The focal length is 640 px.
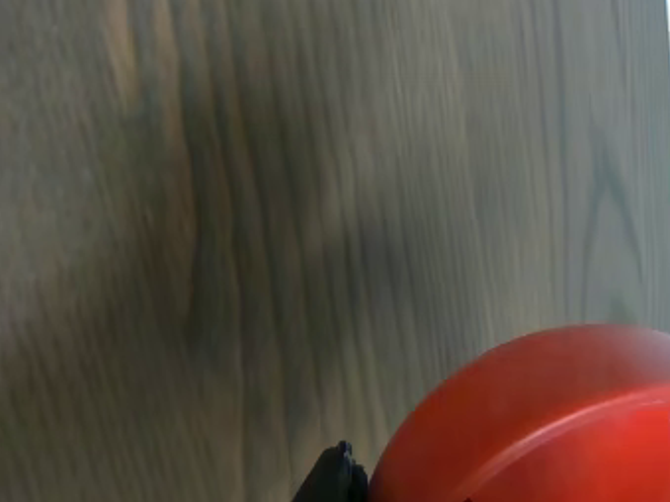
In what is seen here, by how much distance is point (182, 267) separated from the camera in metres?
0.195

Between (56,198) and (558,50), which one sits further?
(558,50)

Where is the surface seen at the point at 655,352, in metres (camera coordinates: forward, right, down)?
(0.081, 0.042, 0.013)

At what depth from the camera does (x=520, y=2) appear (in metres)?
0.292

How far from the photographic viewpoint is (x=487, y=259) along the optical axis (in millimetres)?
286

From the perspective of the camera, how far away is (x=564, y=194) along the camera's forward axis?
1.061ft

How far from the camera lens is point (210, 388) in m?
0.203

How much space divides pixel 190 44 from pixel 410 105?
0.092m

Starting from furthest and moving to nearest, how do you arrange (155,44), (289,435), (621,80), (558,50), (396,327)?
(621,80), (558,50), (396,327), (289,435), (155,44)

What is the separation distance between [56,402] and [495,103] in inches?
8.30

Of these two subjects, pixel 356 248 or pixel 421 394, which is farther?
pixel 421 394

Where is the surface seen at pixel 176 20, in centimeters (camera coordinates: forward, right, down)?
(19.0, -4.5, -6.6)

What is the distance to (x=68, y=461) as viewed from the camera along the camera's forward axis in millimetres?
178

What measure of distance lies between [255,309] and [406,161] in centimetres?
8.6

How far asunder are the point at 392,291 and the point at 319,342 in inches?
1.53

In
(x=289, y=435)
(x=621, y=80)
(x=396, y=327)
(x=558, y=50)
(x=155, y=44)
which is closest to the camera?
(x=155, y=44)

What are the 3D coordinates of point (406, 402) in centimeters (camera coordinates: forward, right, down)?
(25.8, 2.9, 6.1)

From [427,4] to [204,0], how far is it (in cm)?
9.8

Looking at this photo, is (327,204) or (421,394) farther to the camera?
(421,394)

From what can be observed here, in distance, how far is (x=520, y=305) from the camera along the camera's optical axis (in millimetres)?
305

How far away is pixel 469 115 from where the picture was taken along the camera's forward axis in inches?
10.75

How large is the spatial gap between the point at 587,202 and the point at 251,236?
209 mm

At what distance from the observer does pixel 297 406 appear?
224 millimetres
